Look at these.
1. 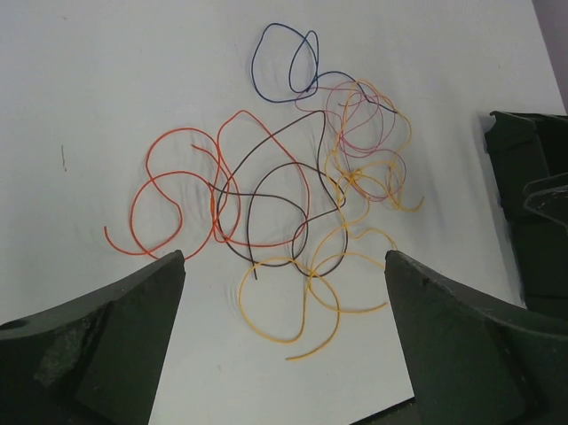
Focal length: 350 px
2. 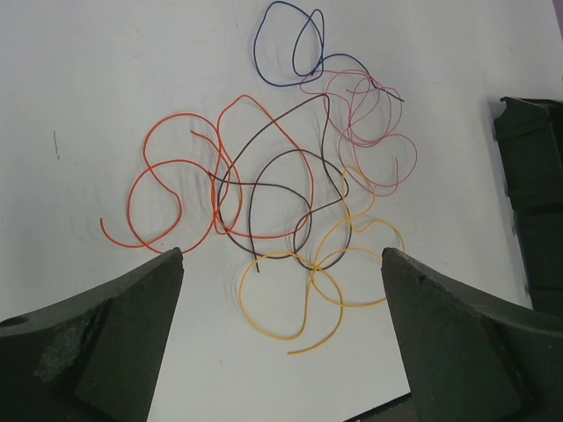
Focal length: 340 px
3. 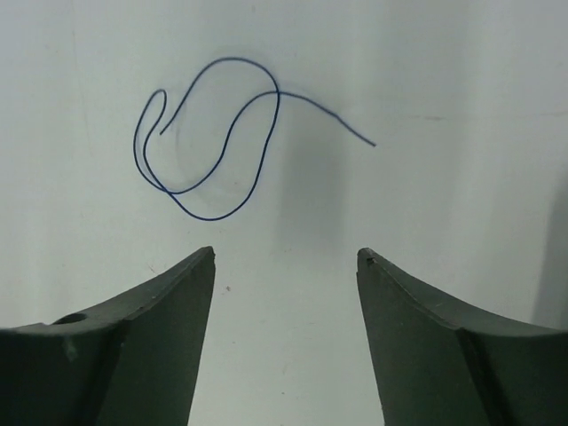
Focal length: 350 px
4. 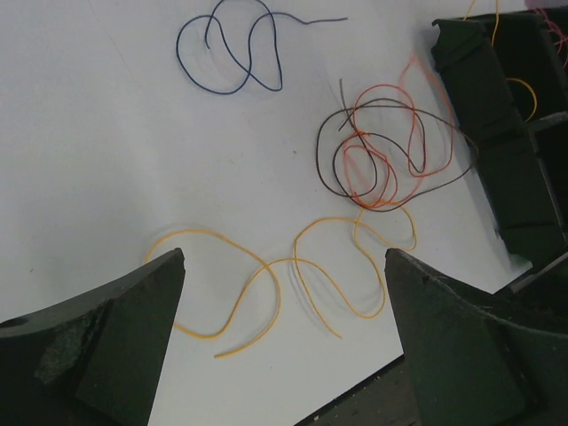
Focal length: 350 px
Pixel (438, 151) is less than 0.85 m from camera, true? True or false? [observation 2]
true
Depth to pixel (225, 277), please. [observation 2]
0.333 m or so.
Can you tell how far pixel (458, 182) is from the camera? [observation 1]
The camera is 0.514 m from pixel (458, 182).
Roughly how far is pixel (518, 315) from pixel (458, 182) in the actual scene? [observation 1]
Somewhere around 0.487 m.
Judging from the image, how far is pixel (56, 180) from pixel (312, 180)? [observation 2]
Around 0.245 m.
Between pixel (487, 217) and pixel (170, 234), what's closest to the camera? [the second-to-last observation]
Closer: pixel (487, 217)
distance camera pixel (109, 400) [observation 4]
Roughly 0.089 m from the viewpoint.
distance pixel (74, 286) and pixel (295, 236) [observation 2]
Approximately 0.208 m.
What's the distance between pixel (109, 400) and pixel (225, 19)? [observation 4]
Straight line: 0.380 m.
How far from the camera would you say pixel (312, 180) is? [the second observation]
Its depth is about 0.386 m.
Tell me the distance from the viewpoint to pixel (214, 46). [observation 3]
I'd estimate 0.265 m.
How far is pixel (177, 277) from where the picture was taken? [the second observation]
0.144 m from the camera.
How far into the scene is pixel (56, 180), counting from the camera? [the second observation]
I'd estimate 0.288 m.
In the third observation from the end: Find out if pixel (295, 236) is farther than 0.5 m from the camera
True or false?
false
